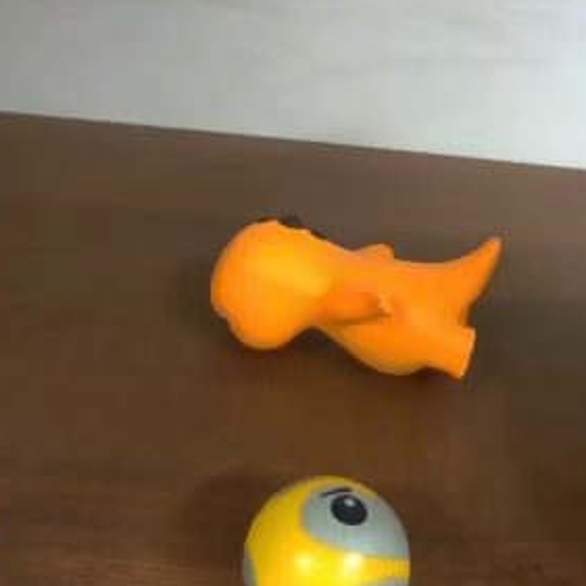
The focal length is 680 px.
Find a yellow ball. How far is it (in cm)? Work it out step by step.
Pixel: (326, 539)
Edge pixels: (245, 558), (407, 558)
Size in the image = 407 − 245 = 162 px
Physical size ≈ 5.5 cm
Depth = focal length × physical size / size in the image = 680 × 5.5 / 162 = 23.1 cm
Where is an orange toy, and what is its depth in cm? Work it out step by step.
Pixel: (386, 305)
Edge pixels: (213, 282), (469, 308)
Size in the image = √((469 − 213)² + (308 − 282)²) = 257 px
Physical size ≈ 12.8 cm
Depth = focal length × physical size / size in the image = 680 × 12.8 / 257 = 33.9 cm
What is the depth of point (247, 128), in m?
0.618
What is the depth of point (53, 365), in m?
0.345
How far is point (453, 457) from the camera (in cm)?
31.8
